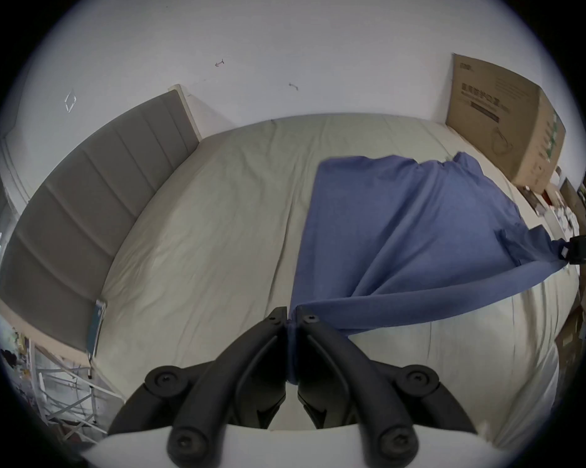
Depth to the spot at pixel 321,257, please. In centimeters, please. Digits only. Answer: 25.6
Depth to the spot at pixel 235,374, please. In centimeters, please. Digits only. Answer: 4.8
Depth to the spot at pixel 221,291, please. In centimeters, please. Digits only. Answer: 25.7
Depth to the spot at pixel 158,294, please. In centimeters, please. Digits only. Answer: 26.5
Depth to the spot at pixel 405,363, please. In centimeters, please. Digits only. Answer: 15.1
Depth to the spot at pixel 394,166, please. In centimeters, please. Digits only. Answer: 35.9
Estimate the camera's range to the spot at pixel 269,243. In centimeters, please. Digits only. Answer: 30.1
